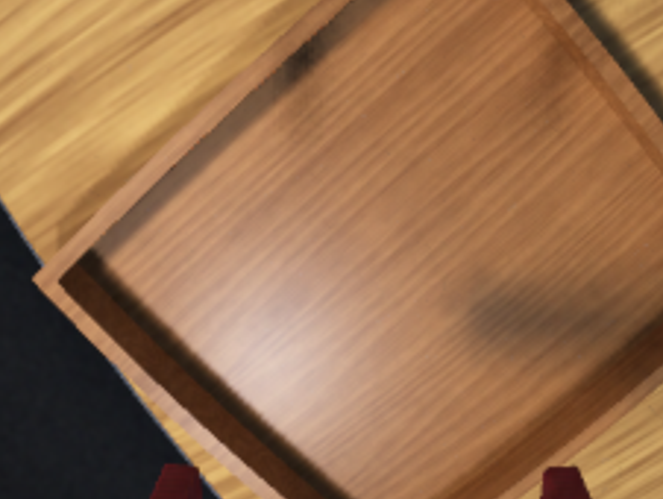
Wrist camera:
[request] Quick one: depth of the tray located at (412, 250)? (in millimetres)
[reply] Depth: 248 millimetres.
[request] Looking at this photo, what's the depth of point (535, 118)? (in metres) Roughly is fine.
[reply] Maybe 0.23 metres.
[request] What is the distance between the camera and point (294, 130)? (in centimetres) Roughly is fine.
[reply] Around 24 centimetres.
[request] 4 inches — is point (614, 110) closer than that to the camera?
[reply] no
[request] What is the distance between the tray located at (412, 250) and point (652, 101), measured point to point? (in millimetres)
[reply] They're about 93 millimetres apart.
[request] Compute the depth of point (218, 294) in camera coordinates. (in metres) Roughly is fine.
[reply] That's 0.25 metres.
